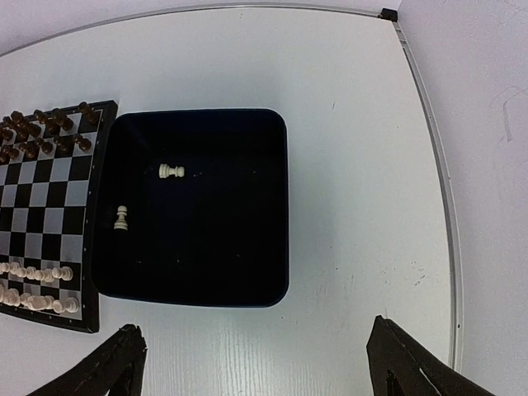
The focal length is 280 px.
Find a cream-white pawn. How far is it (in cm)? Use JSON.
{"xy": [166, 171], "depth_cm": 29.7}
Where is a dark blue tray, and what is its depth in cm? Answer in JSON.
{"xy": [204, 242], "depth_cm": 29.0}
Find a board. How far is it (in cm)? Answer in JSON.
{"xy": [48, 190], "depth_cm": 28.7}
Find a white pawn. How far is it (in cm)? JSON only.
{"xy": [120, 224], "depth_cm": 27.8}
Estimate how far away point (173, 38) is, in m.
0.37
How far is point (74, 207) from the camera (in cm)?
28.3
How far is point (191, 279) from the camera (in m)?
0.28
